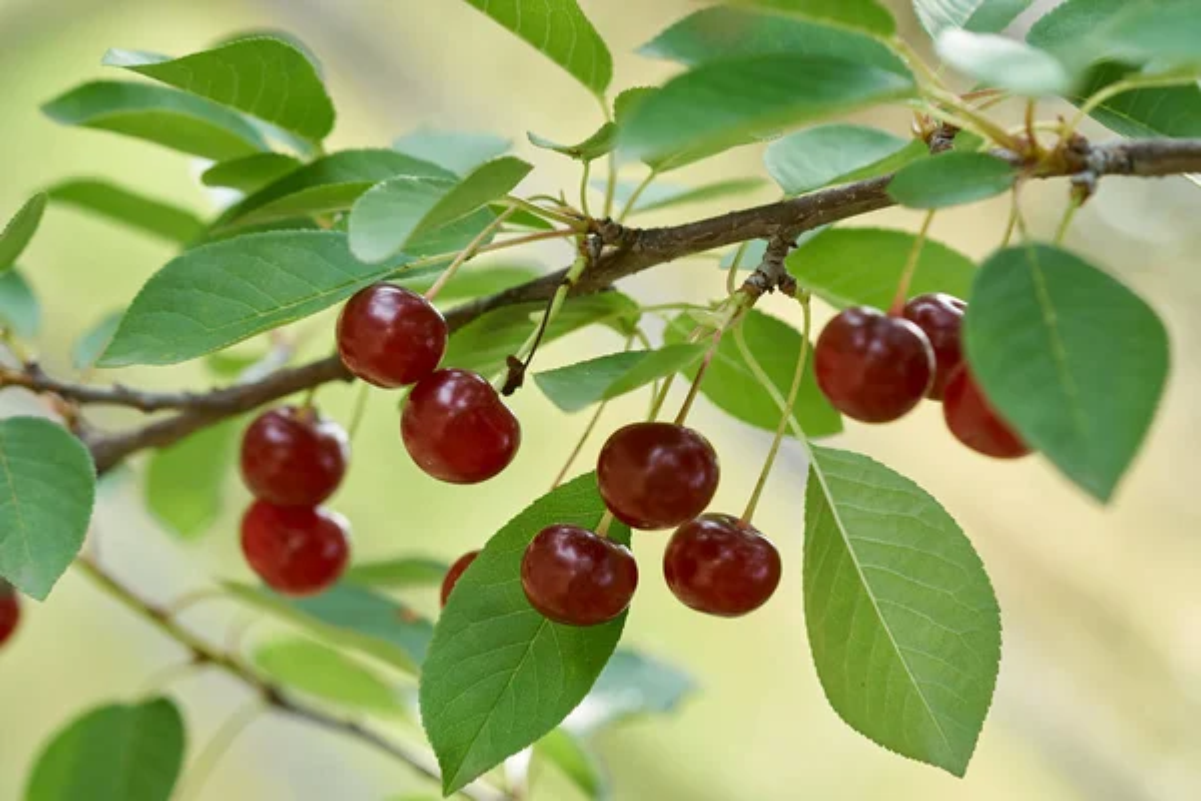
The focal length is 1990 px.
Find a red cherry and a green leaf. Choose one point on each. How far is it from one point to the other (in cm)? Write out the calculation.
Red cherry: pixel (721, 565), depth ~ 32.7 cm
Green leaf: pixel (237, 295), depth ~ 33.0 cm
Gap across the image ~ 9.2 cm
Depth gap = 33.0 - 32.7 = 0.3 cm
Total distance = sqrt(gap across the image**2 + depth gap**2) = sqrt(9.2**2 + 0.3**2) = 9.2 cm
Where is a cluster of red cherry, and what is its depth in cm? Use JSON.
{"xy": [909, 371], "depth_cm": 29.4}
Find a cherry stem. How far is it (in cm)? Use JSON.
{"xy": [783, 413], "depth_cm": 34.9}
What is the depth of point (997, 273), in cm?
27.1
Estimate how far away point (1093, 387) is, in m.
0.26
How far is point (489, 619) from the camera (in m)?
0.34
